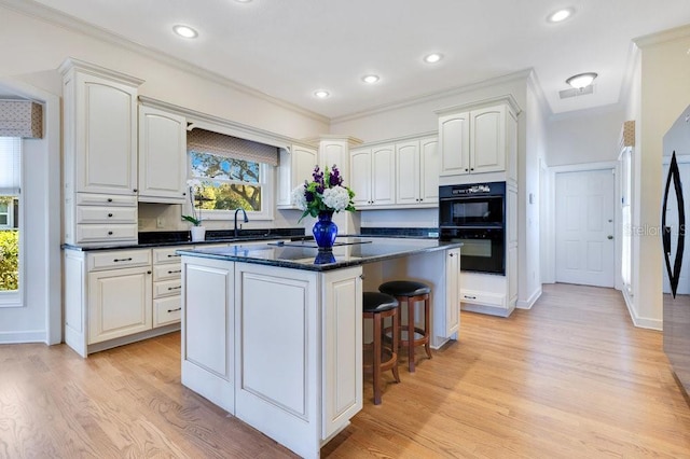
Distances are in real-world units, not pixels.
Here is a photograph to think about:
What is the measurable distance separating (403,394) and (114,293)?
2.49 meters

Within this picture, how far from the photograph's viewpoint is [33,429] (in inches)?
67.9

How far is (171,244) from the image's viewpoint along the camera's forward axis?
3207mm

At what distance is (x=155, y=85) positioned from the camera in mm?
3605

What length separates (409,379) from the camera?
229 centimetres

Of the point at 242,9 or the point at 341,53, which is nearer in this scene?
the point at 242,9

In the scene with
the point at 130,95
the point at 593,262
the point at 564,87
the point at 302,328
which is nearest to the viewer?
the point at 302,328

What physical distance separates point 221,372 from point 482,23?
11.6ft

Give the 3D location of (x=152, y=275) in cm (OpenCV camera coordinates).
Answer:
(-178, 42, 308)

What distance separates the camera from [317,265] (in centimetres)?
145

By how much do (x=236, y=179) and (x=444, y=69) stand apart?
302cm

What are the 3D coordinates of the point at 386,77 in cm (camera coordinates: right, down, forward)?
(53, -194, 423)

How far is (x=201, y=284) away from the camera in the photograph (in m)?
2.05

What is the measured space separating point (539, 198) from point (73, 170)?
18.6ft

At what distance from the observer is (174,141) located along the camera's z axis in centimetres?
346

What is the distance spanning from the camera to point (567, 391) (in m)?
2.13

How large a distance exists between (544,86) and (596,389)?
3.88 metres

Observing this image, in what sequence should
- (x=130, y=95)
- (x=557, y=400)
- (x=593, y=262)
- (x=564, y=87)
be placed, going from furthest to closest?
1. (x=593, y=262)
2. (x=564, y=87)
3. (x=130, y=95)
4. (x=557, y=400)

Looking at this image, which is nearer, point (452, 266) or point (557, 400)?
point (557, 400)

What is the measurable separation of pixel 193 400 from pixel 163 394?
8.8 inches

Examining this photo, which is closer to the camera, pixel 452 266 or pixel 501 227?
pixel 452 266

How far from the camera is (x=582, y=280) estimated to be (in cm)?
574

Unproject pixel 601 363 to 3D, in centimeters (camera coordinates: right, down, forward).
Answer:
(196, 103, 255)
